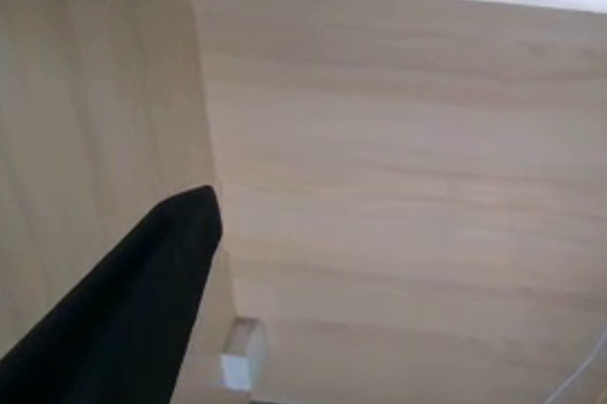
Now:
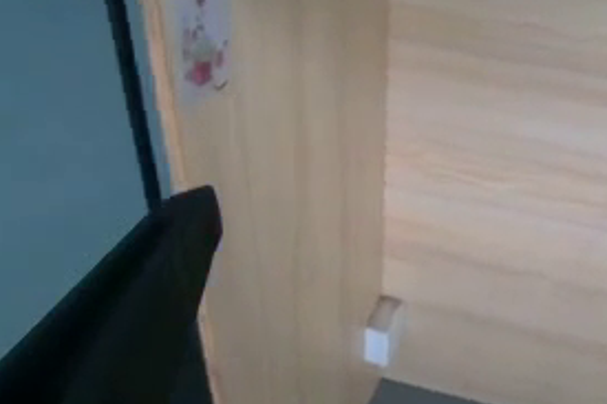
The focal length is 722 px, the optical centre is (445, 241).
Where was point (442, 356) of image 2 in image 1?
[309, 370]
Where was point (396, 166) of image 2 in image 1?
[227, 183]
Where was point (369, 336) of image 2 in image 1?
[227, 363]
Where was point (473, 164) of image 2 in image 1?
[307, 172]
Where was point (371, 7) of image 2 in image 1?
[168, 20]
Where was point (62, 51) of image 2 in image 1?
out of view
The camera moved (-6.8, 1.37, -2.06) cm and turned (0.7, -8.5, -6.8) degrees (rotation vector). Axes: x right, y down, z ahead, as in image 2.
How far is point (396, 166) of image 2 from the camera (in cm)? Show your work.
Same point in image 1: (227, 183)
Lens distortion: small
Corrected for the turn = (227, 183) rotated by (-0.7, 8.5, 6.8) degrees = (347, 175)
Disparity in x = 347 - 396 = -49 px
Pixels from centre = 347 - 445 = -98 px
Depth = (focal length · move right - pixels from centre · move ahead) / disparity = (722 · (-6.8) - (-98) · (-2.06)) / (-49) = (-4909.6 - 201.88) / (-49) = -5111.48 / (-49) = 104.3 cm
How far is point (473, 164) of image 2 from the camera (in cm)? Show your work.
Same point in image 1: (307, 172)
Lens distortion: small
Corrected for the turn = (307, 172) rotated by (-0.7, 8.5, 6.8) degrees = (424, 173)
Disparity in x = 424 - 473 = -49 px
Pixels from centre = 424 - 445 = -21 px
Depth = (focal length · move right - pixels from centre · move ahead) / disparity = (722 · (-6.8) - (-21) · (-2.06)) / (-49) = (-4909.6 - 43.26) / (-49) = -4952.86 / (-49) = 101.1 cm
